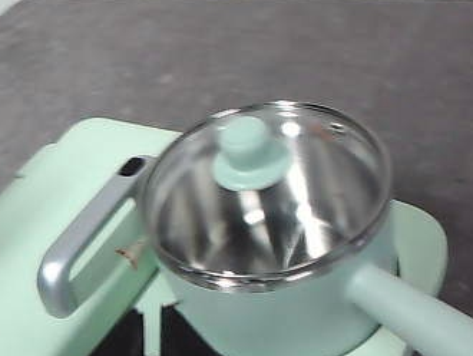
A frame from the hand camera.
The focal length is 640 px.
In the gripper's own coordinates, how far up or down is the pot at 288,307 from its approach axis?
Down by 12.9 centimetres.
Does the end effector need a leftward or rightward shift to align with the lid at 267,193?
Right.
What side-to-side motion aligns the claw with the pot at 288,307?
Right by 7.8 centimetres.
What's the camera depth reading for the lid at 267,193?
About 39.2 centimetres.
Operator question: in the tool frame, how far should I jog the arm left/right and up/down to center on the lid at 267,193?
Right by 7.1 centimetres, down by 8.0 centimetres.
